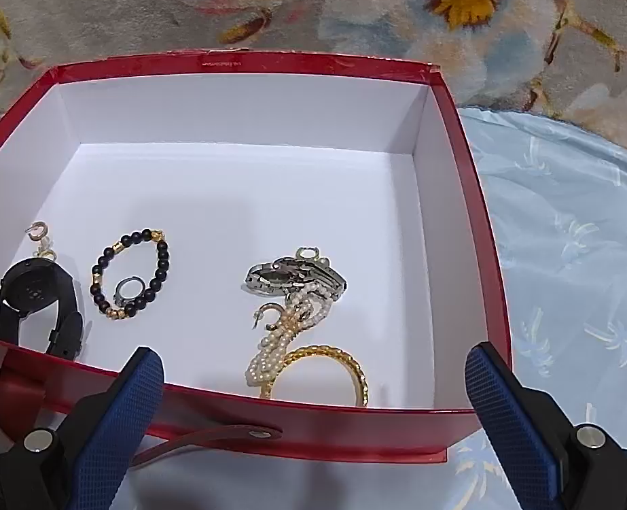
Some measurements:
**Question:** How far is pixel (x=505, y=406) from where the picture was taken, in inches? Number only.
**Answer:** 3.2

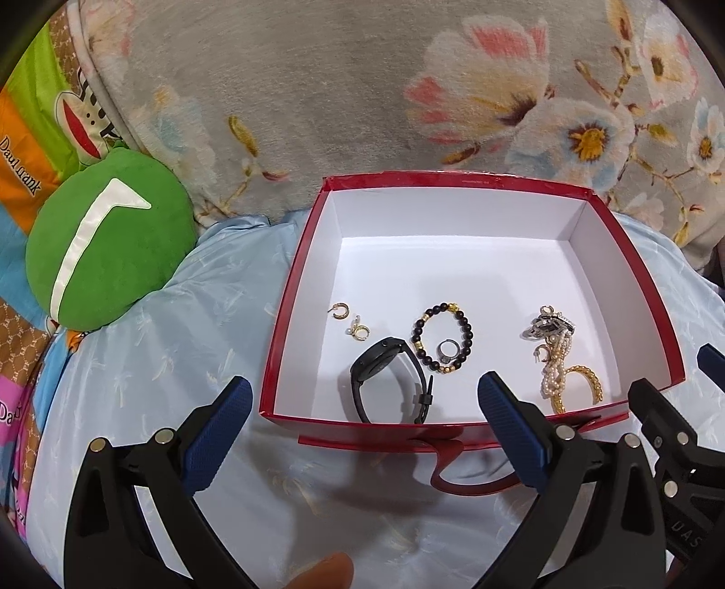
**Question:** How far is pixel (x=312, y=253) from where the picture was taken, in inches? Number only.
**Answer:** 9.6

